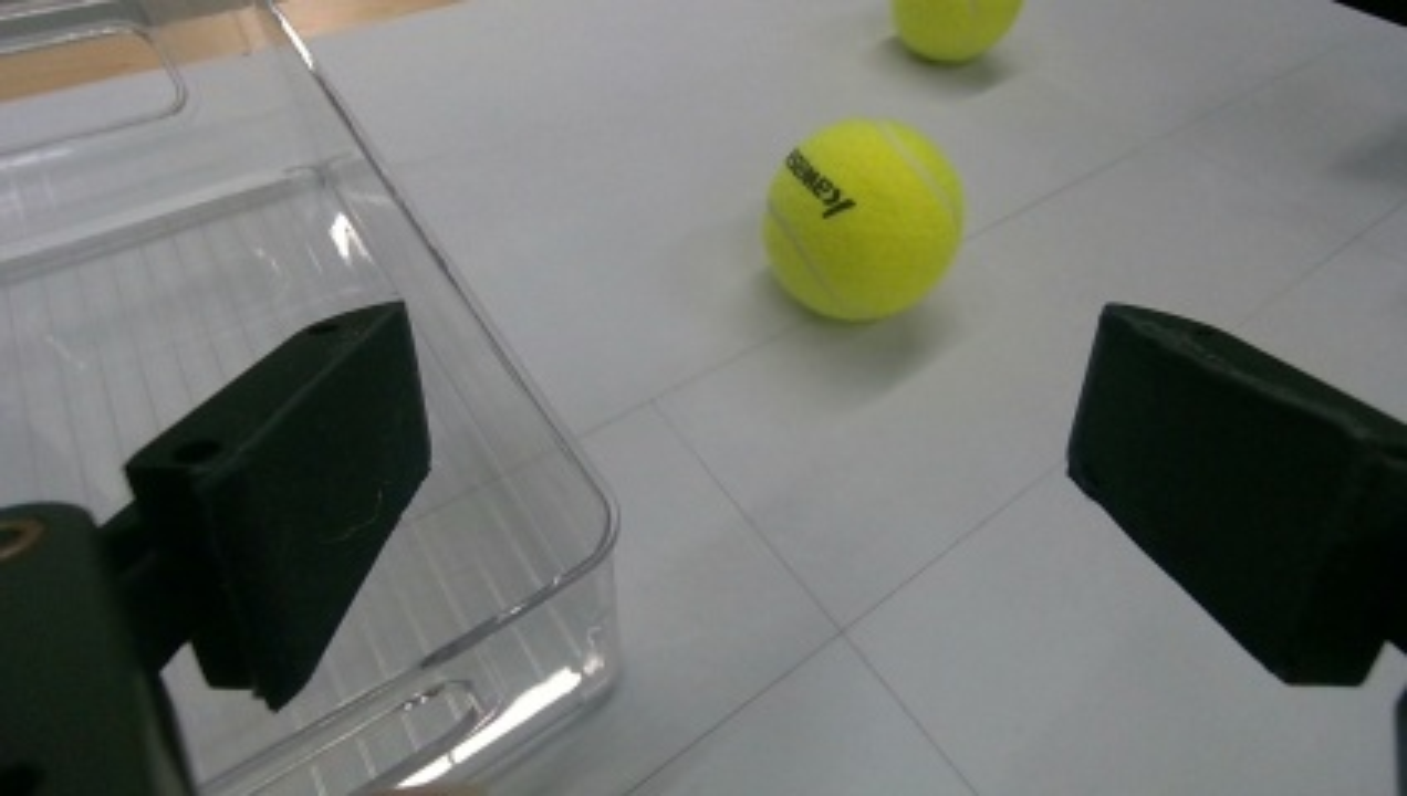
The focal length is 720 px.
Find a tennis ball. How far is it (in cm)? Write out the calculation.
Position in the image: (861, 223)
Endpoints: (862, 121), (862, 320)
Size in the image = 320 − 121 = 199 px
Real size ≈ 6.3 cm
Distance = focal length × real size / size in the image = 720 × 6.3 / 199 = 22.8 cm
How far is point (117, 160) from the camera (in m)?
0.298
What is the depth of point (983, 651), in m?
0.190
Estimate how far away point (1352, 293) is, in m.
0.294
